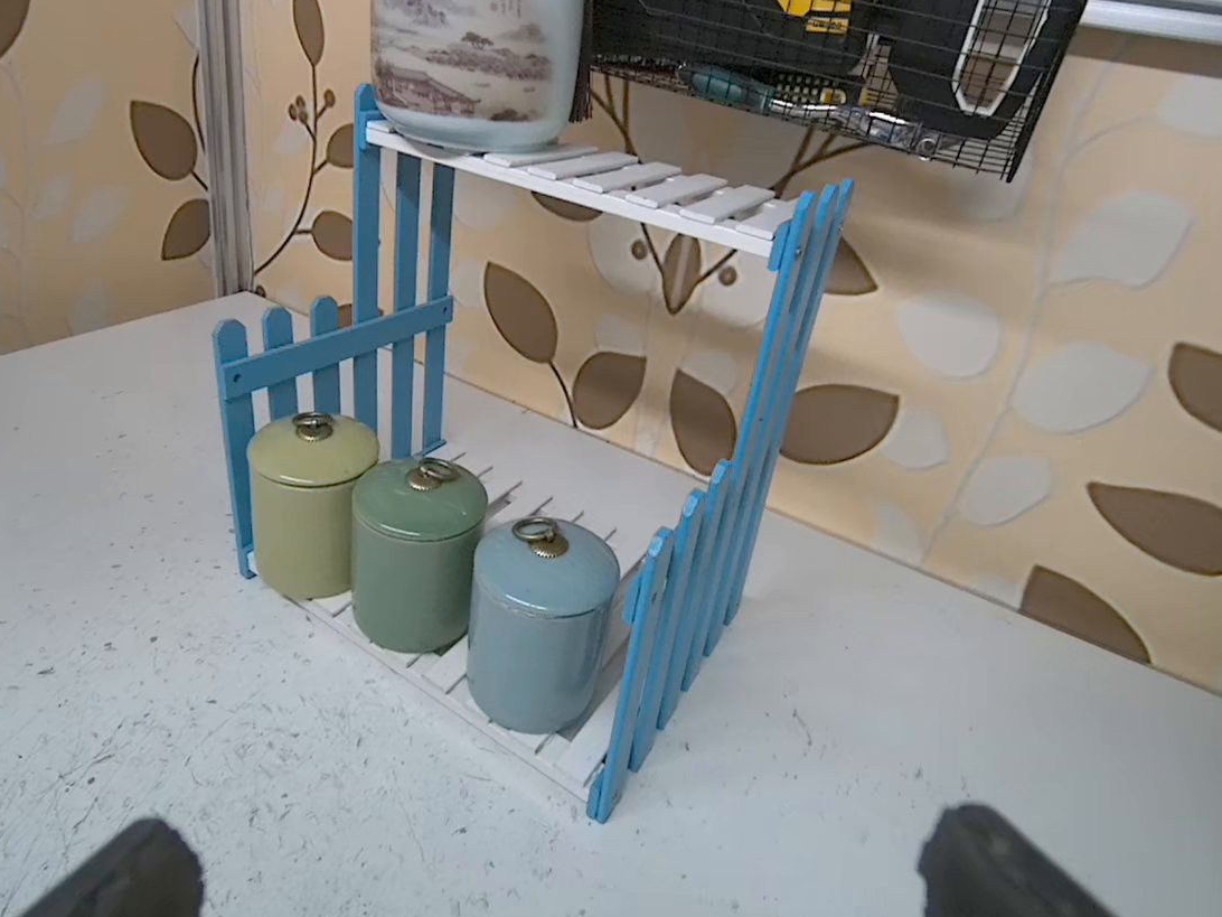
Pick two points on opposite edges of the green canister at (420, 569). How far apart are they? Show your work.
Real size ≈ 11.0 cm
Opposite edges: (420, 459), (420, 652)
Size in pixels = 652 - 459 = 193 px
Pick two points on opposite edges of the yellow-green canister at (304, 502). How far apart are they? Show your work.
Real size ≈ 11.2 cm
Opposite edges: (289, 596), (319, 414)
Size in pixels = √((319 - 289)² + (596 - 414)²) = 184 px
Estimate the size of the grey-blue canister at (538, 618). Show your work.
Real size ≈ 11.4 cm
Opposite edges: (519, 732), (555, 520)
Size in pixels = √((555 - 519)² + (732 - 520)²) = 215 px
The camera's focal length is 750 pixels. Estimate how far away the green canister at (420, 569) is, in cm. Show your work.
Distance from the camera = focal length · real size / size in pixels = 750 · 11.0 / 193 = 42.7 cm
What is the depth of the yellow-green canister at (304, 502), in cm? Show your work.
Distance from the camera = focal length · real size / size in pixels = 750 · 11.2 / 184 = 45.7 cm
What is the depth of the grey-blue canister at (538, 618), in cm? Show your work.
Distance from the camera = focal length · real size / size in pixels = 750 · 11.4 / 215 = 39.8 cm
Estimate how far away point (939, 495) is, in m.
0.638
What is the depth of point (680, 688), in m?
0.486
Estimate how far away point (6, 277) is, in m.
0.794
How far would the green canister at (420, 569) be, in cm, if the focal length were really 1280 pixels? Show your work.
Distance from the camera = focal length · real size / size in pixels = 1280 · 11.0 / 193 = 73.0 cm
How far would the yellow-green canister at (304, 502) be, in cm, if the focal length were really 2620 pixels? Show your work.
Distance from the camera = focal length · real size / size in pixels = 2620 · 11.2 / 184 = 159.5 cm
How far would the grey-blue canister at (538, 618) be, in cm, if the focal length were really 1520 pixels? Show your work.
Distance from the camera = focal length · real size / size in pixels = 1520 · 11.4 / 215 = 80.6 cm
